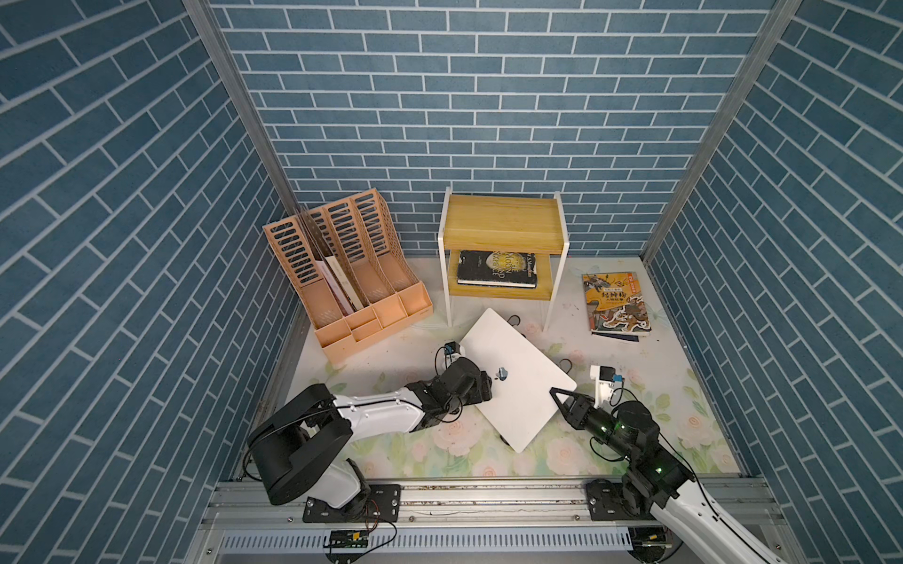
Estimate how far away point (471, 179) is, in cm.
103.0
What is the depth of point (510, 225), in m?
0.847
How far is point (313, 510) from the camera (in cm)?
73.9
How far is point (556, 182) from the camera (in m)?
1.039
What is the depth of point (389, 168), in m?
1.003
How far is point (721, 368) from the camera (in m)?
0.914
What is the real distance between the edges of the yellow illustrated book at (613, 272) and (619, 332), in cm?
22.1
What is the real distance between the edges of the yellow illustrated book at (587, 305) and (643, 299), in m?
0.172
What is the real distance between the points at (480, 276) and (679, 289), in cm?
65.7
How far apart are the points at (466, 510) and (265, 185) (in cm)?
97.3
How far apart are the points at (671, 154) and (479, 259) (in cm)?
61.6
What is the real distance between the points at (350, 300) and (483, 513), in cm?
60.4
